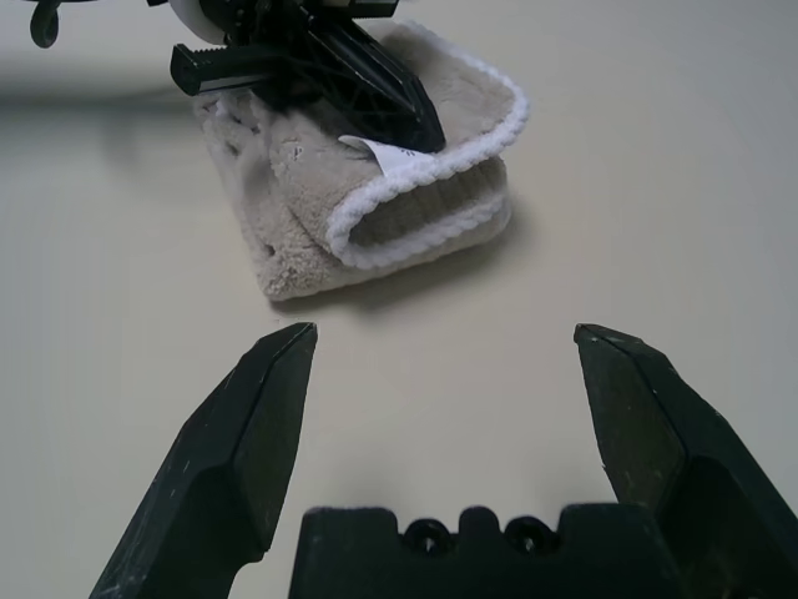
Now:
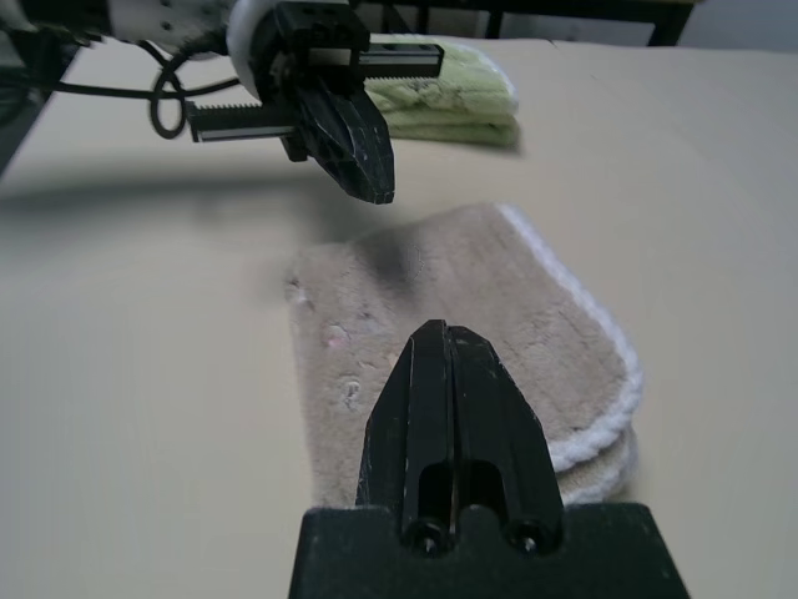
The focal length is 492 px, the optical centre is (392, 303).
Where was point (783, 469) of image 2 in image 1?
[621, 216]
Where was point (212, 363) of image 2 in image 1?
[139, 169]
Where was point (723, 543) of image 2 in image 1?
[575, 262]
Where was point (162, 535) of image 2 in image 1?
[126, 291]
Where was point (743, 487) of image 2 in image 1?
[591, 228]
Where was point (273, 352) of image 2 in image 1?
[195, 158]
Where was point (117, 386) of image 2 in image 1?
[51, 191]
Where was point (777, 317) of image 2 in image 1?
[627, 116]
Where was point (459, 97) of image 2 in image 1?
out of view
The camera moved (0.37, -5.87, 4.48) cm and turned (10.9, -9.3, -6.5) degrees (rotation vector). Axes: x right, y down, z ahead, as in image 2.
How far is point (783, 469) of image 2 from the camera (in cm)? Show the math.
In image 1: (621, 216)
Lens distortion: small
Corrected for the turn = (621, 216) rotated by (-10.9, 9.3, 6.5) degrees = (728, 340)
Parallax in y = 340 - 469 = -129 px
Pixels from centre = 340 - 303 = 37 px
Depth = (focal length * move down - pixels from centre * move ahead) / parallax = (492 * (-5.87) - 37 * 4.48) / (-129) = (-2888.04 - 165.76) / (-129) = -3053.8 / (-129) = 23.7 cm
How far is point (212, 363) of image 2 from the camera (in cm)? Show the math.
In image 1: (139, 169)
Lens distortion: small
Corrected for the turn = (139, 169) rotated by (-10.9, 9.3, 6.5) degrees = (250, 250)
Parallax in y = 250 - 363 = -113 px
Pixels from centre = 250 - 303 = -53 px
Depth = (focal length * move down - pixels from centre * move ahead) / parallax = (492 * (-5.87) - (-53) * 4.48) / (-113) = (-2888.04 - (-237.44)) / (-113) = -2650.6 / (-113) = 23.5 cm
